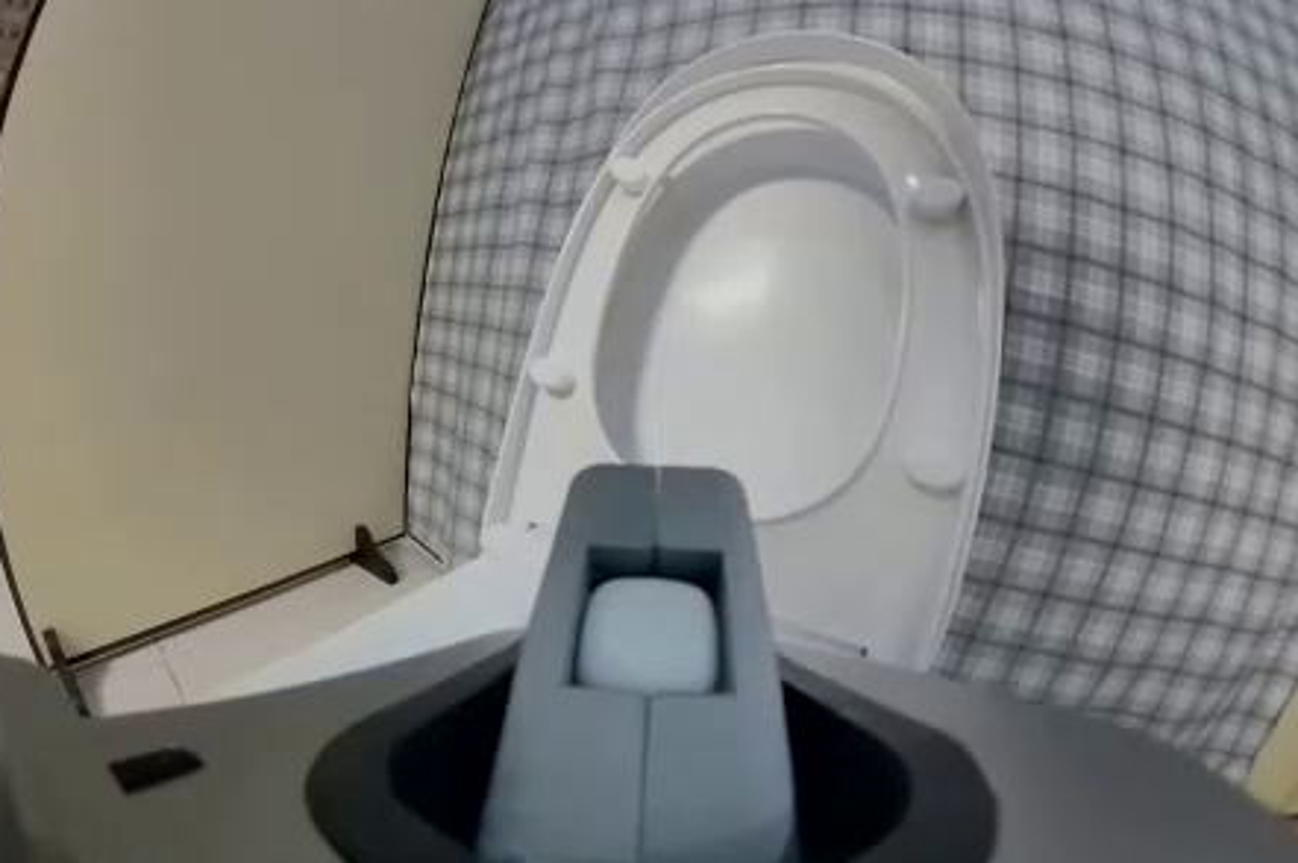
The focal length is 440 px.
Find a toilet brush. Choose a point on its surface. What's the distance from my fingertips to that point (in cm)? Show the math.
Where the fingertips would meet: at (617, 623), depth ≈ 10.7 cm
Toilet brush: at (659, 638), depth ≈ 7.8 cm
Forward = object depth - fingertip depth = 7.8 - 10.7 = -2.9 cm
Right of the fingertips ≈ 1.0 cm
Down from the fingertips ≈ -1.1 cm
Total distance = √(forward² + right² + down²) = √((-2.9)² + 1.0² + (-1.1)²) = 3.3 cm
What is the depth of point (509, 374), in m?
0.819
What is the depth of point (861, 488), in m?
0.281
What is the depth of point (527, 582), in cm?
35.3
